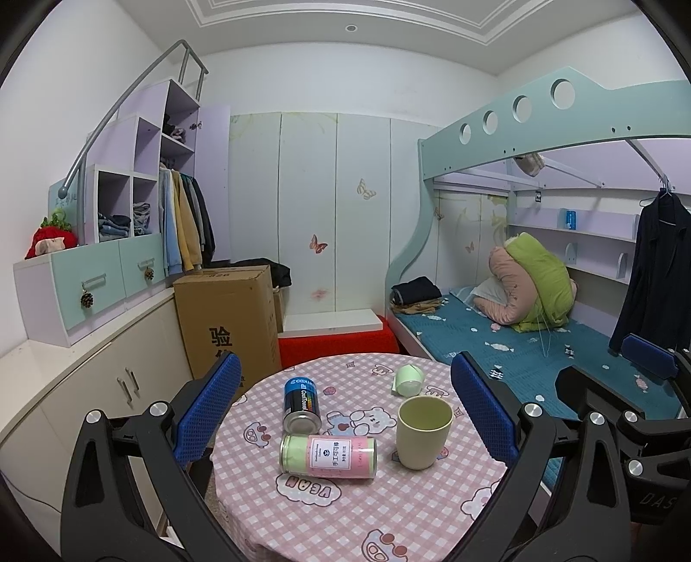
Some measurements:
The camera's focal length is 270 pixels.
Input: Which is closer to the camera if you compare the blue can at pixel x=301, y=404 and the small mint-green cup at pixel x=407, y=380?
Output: The blue can is the nearer one.
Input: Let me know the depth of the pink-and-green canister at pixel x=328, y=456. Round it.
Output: Around 30cm.
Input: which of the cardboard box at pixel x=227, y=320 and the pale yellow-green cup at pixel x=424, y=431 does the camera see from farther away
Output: The cardboard box is deeper.
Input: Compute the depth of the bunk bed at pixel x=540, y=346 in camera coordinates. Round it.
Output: Roughly 114cm from the viewpoint.
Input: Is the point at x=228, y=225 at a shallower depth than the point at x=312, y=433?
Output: no
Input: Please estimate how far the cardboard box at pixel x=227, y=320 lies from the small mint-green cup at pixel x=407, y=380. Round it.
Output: My estimate is 91cm.
